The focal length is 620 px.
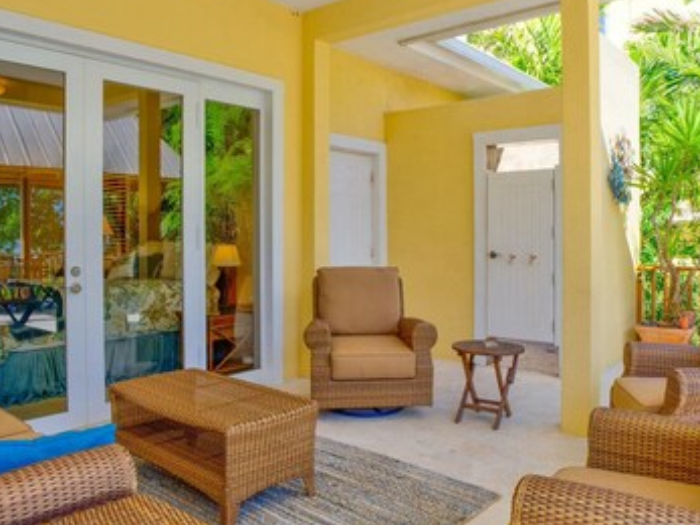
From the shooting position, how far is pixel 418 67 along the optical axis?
6.38 metres

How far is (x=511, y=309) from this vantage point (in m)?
6.00

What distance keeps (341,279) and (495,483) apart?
1.89 m

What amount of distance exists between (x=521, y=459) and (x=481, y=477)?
36 centimetres

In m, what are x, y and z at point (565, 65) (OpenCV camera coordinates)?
(1.32, -1.20, 3.68)

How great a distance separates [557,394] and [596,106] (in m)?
2.11

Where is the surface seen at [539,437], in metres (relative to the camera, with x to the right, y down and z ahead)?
(1.12, 1.02, 3.64)

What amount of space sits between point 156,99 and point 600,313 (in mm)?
3226

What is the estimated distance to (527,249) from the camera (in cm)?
592

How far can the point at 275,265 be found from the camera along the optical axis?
4911mm

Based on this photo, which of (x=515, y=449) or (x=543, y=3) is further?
(x=543, y=3)

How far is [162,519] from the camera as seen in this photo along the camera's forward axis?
1.59 meters

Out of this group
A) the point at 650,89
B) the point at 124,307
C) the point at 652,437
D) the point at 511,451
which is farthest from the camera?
the point at 650,89

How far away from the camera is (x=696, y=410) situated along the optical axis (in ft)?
8.34

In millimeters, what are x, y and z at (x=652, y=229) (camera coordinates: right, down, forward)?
(2744, -308, 5514)

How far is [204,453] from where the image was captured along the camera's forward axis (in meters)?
2.79

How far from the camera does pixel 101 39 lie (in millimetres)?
3788

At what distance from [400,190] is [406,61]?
1315mm

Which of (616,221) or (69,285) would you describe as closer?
(69,285)

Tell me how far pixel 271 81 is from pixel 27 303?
2.38 meters

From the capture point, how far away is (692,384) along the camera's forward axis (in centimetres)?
255

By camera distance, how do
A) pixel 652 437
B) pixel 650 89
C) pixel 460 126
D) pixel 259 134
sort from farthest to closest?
1. pixel 650 89
2. pixel 460 126
3. pixel 259 134
4. pixel 652 437

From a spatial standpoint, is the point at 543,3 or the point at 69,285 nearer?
the point at 69,285
